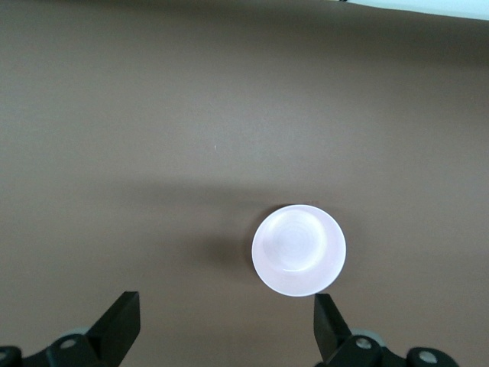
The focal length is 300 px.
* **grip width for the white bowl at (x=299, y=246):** 119 mm.
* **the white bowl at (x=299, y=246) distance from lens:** 417 mm.
